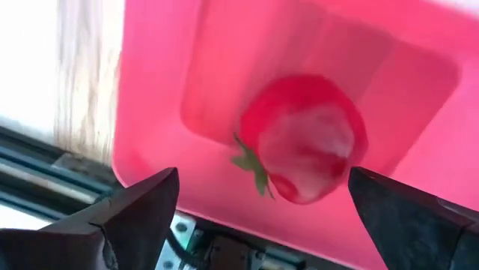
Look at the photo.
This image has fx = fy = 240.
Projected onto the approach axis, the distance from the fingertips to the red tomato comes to 0.023 m.
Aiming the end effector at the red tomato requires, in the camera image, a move up.
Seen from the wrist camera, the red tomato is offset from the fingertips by 0.022 m right.
